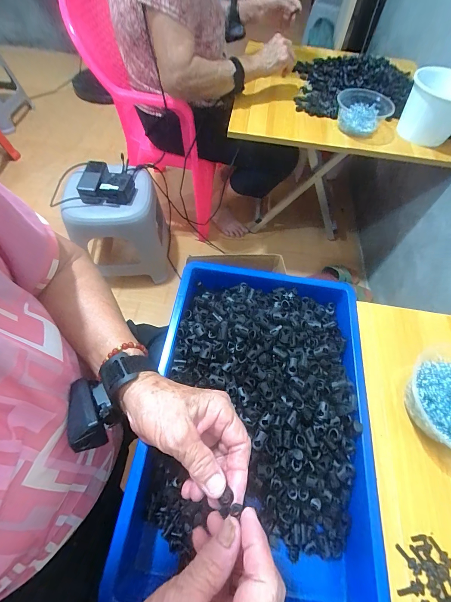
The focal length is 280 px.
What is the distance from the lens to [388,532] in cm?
31.3

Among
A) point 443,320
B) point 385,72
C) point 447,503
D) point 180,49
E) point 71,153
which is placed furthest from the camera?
point 71,153

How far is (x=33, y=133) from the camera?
1592 mm

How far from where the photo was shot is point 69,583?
0.353 metres

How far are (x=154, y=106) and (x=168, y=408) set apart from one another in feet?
2.851

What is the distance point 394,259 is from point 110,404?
99.4 centimetres

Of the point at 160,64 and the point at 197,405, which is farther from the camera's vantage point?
the point at 160,64

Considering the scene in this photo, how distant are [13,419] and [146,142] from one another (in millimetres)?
949

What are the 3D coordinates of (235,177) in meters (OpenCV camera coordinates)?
(0.035, -0.424, 0.961)

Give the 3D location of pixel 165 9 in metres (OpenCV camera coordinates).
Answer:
(-0.131, -0.634, 0.610)

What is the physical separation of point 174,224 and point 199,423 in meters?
1.069

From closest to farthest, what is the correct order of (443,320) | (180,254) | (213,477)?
(213,477), (443,320), (180,254)

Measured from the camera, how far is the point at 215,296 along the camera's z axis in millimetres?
415

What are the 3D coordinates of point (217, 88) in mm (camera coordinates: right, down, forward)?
(-20, -546, 721)

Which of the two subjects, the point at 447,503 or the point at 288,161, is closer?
the point at 447,503

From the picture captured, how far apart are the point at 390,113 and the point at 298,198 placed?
1.383ft

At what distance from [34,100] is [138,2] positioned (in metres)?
1.460

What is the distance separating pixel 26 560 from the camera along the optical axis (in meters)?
0.276

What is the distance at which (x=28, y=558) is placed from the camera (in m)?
0.277

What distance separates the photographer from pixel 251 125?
829 mm

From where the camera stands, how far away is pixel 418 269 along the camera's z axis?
0.817m

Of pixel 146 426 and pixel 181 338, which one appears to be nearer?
pixel 146 426

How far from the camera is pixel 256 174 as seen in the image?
91.3cm
